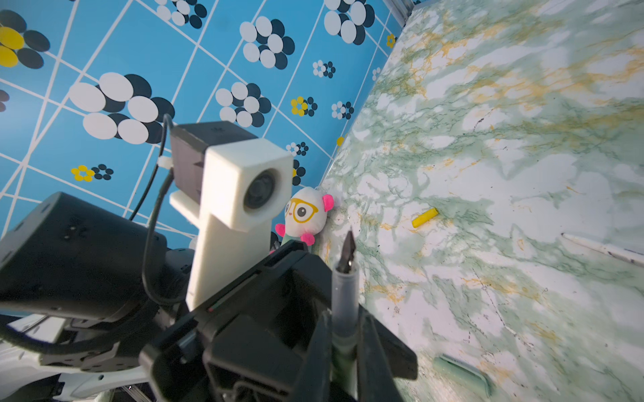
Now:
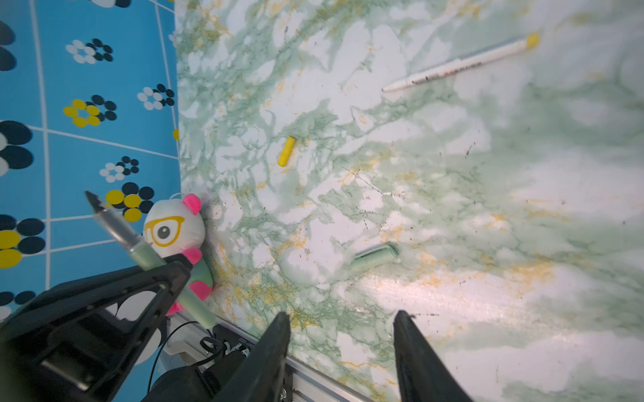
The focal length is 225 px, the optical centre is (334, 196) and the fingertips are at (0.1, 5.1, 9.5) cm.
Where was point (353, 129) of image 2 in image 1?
[504, 245]
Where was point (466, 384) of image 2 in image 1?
out of view
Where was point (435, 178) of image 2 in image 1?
[584, 365]
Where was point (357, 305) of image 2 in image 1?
[418, 395]
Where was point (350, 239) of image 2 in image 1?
[444, 336]
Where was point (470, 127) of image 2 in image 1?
out of view
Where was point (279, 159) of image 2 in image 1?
[414, 218]
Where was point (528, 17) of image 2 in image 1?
out of view
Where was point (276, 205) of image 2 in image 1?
[390, 251]
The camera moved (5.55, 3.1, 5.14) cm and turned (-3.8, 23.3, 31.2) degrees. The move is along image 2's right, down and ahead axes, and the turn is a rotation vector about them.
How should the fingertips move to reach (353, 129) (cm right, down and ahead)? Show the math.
Match in image 1: (504, 245)
Lens distortion: small, but non-square pixels can throw off triangulation
Depth by eye ≈ 27.0 cm
Right of the camera ≈ 2.2 cm
Down from the camera ≈ -7.5 cm
Offset = (right, down, depth) - fingertips = (2.2, -7.5, 27.0) - (0.1, 5.1, 9.5) = (2.1, -12.6, 17.5) cm
If I closed now, would that point be between the fingertips? no
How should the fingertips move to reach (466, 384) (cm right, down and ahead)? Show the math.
Match in image 1: out of view, so can't triangulate
Depth by eye ≈ 21.9 cm
Right of the camera ≈ 12.8 cm
Down from the camera ≈ 17.1 cm
Offset = (right, down, depth) - fingertips = (12.8, 17.1, 21.9) - (0.1, 5.1, 9.5) = (12.7, 12.0, 12.4) cm
If I closed now, would that point be between the fingertips? no
